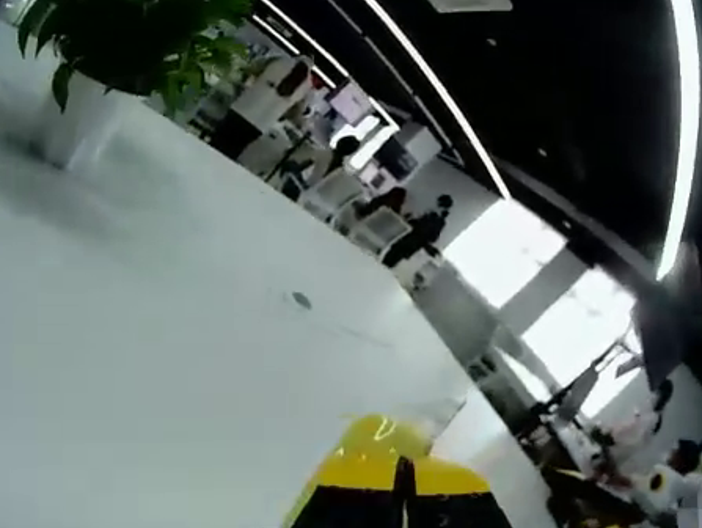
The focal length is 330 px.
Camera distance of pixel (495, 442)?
663 mm
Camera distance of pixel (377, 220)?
3252 mm
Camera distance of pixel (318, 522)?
62 mm
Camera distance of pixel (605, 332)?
3668 mm
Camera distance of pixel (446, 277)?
1631 mm
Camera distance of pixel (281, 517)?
206 mm
